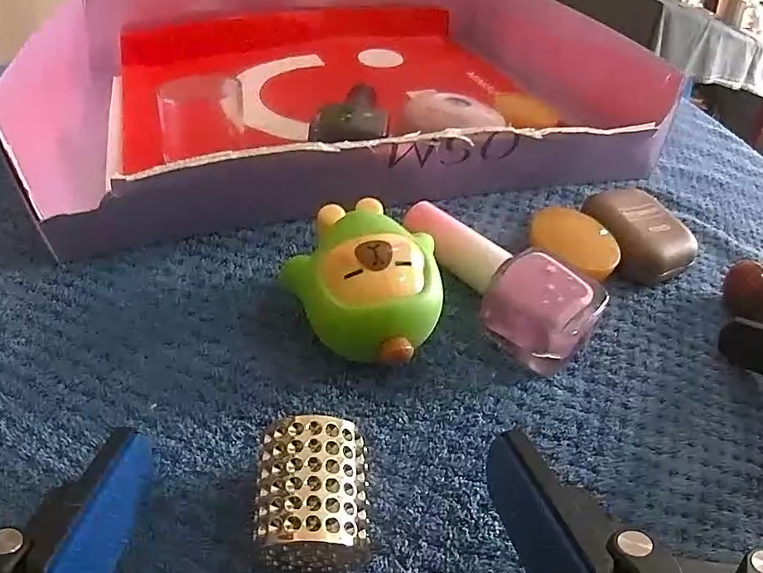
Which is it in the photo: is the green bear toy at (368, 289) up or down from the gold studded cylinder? Up.
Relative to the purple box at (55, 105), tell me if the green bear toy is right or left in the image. Right.
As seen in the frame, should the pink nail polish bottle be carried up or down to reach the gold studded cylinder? Down.
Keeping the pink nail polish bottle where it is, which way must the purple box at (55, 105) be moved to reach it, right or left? Right.
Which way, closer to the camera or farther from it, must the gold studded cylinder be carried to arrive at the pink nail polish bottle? Farther.
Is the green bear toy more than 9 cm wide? No.
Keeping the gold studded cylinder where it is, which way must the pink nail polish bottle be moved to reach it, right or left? Left.
